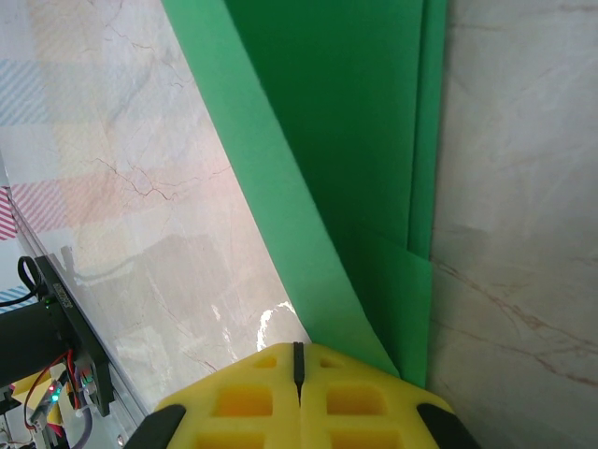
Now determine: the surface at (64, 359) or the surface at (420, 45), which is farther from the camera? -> the surface at (64, 359)
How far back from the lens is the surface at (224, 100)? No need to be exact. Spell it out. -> eight centimetres
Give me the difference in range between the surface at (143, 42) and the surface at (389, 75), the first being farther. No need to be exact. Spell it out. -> six centimetres
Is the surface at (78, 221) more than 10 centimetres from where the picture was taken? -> yes
